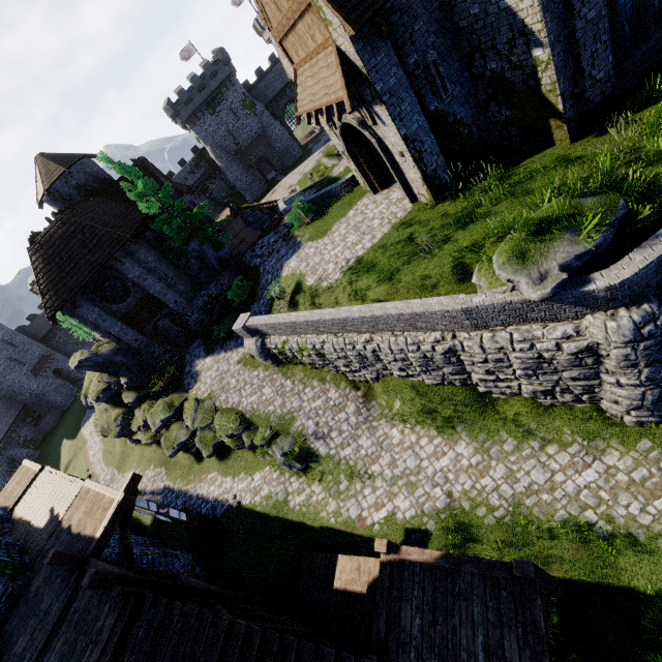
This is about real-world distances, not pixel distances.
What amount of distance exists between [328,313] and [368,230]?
15.1 feet

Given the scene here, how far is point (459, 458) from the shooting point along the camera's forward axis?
36.2ft

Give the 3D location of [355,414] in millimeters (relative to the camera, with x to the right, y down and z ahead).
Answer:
(1058, 3624, 14406)

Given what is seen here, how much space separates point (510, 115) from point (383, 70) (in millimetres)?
4461

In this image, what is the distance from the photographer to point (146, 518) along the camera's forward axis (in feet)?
64.6

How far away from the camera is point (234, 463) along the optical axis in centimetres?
1764

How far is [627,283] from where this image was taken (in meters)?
6.82

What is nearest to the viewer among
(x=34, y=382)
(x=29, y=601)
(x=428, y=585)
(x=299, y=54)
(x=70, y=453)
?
(x=428, y=585)

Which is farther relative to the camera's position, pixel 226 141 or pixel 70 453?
pixel 226 141

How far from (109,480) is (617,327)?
32.3 m

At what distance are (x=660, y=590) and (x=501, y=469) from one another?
3821 mm

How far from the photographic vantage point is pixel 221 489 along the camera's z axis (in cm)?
1702

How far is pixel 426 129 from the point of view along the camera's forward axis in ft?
36.1

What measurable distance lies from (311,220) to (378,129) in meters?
8.49

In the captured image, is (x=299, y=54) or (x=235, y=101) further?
(x=235, y=101)

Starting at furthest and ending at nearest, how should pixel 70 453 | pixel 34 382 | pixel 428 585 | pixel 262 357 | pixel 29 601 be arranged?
1. pixel 34 382
2. pixel 70 453
3. pixel 262 357
4. pixel 29 601
5. pixel 428 585

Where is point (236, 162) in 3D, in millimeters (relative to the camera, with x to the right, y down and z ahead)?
(-14967, -26581, 52344)

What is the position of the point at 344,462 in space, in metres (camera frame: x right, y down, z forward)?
(0.56, 5.32, 13.36)

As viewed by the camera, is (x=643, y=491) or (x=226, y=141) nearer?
(x=643, y=491)

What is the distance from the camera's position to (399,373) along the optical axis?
489 inches

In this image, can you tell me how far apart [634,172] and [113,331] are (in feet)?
85.4

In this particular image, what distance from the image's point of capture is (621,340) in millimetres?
7219

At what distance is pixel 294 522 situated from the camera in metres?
13.4
